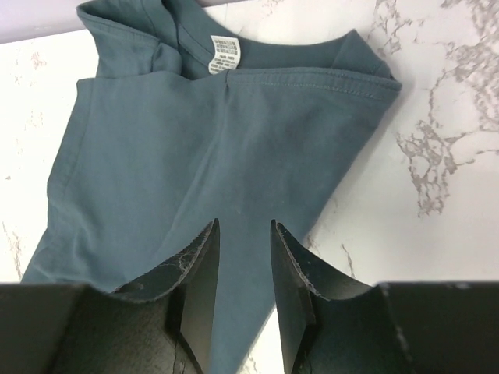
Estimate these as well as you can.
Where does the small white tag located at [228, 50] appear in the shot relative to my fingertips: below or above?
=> Above.
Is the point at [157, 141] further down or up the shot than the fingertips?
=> Up.
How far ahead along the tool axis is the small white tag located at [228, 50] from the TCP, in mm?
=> 138
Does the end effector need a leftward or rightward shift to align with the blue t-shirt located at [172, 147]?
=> left
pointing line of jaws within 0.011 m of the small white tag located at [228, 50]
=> No.
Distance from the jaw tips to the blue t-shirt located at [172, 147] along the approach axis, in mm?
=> 91
